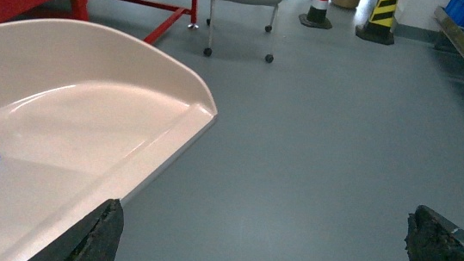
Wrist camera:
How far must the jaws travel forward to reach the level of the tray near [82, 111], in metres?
Approximately 0.178 metres.
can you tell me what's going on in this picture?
a big pale beige container takes up the left side, above a smooth grey floor. in the background there are metal legs on casters, part of a red frame and the lower parts of some cone-like floor markers. two dark gripper fingers poke in at the bottom corners.
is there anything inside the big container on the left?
the part of it that's in view looks empty.
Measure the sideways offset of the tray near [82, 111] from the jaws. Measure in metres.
Left by 0.138 metres.
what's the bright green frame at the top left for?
the frame there is red, not green, and its use isn't clear
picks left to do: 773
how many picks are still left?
there are 773 picks left.
